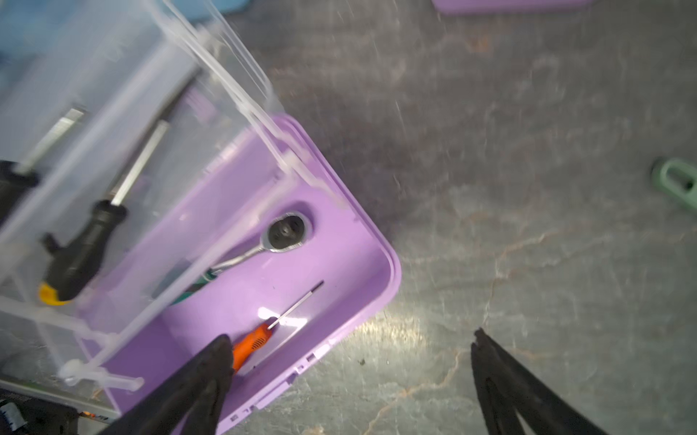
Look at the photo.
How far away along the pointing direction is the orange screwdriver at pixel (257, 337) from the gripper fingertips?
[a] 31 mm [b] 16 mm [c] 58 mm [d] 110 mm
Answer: [d] 110 mm
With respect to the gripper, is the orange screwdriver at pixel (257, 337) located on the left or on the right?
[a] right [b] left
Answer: [b] left
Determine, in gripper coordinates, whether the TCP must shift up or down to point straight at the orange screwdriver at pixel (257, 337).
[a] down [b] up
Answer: [a] down
